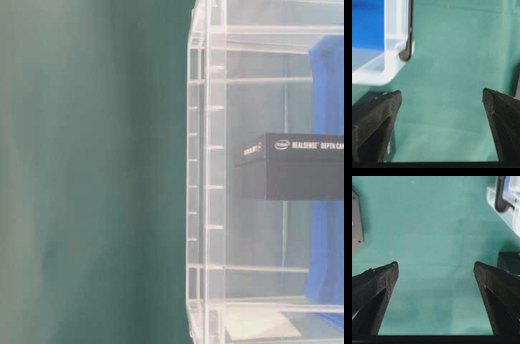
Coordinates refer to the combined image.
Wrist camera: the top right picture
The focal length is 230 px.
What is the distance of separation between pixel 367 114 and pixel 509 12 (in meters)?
0.37

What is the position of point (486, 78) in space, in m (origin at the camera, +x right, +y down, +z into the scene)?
(0.098, -0.011, 0.442)

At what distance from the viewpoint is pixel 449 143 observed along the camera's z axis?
19.39 inches

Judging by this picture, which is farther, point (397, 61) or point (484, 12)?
point (484, 12)

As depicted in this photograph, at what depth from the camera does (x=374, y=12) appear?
1.327 ft

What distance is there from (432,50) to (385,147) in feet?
1.06

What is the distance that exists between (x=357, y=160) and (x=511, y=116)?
0.237 ft

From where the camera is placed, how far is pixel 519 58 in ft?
1.40

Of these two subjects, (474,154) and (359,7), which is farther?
(474,154)

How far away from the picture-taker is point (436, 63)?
0.44 m

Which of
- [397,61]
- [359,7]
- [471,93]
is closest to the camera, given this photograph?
[397,61]

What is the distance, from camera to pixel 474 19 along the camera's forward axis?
0.41m

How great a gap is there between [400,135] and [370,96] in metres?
0.11

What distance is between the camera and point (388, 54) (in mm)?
282

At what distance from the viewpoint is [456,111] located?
46.8 centimetres

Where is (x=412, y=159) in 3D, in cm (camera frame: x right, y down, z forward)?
(-5.2, 16.9, 51.1)

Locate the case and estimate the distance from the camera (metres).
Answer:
(377,59), 0.359 metres

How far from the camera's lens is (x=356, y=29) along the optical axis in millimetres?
413
